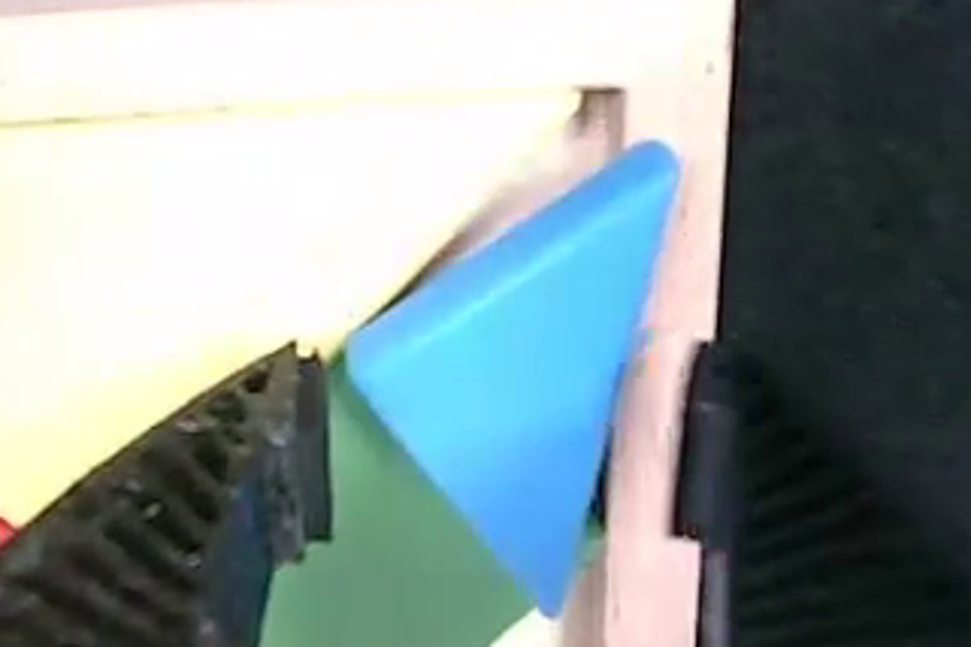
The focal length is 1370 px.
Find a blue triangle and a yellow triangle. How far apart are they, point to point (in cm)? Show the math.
Blue triangle: at (491, 370), depth: about 12.7 cm
Yellow triangle: at (1, 294), depth: about 13.3 cm
Difference in the image plane: about 4.8 cm
Depth difference = 13.3 - 12.7 = 0.6 cm
Straight-line distance = sqrt(difference in the image plane^2 + depth difference^2) = sqrt(4.8^2 + 0.6^2) = 4.8 cm
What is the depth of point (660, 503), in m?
0.145
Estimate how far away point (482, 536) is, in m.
0.134
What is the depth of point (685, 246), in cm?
13.6
